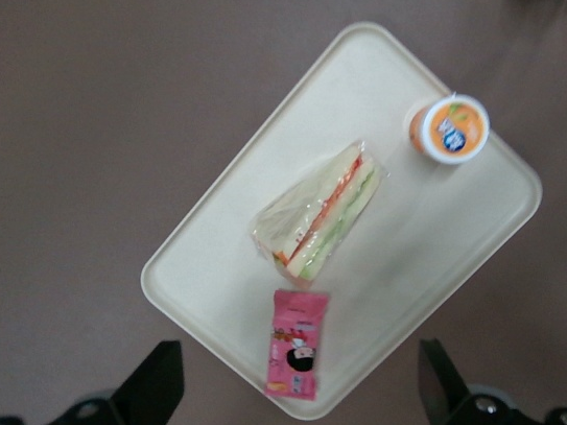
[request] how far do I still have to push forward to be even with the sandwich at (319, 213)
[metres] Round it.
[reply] About 0.25 metres, forward only.
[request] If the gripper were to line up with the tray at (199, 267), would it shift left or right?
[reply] Left for the tray at (199, 267).
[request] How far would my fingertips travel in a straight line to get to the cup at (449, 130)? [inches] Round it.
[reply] roughly 9 inches
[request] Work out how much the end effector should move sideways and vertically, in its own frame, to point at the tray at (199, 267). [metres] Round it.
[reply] Move 0.14 metres to the left and 0.05 metres down.
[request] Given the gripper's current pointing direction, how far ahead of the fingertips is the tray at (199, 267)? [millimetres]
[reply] Roughly 285 millimetres.
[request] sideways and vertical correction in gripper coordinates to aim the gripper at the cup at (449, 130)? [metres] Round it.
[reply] The sideways and vertical offset from the gripper's axis to the cup at (449, 130) is 0.11 metres to the right and 0.09 metres up.
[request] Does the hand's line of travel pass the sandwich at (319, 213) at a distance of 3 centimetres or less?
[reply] yes
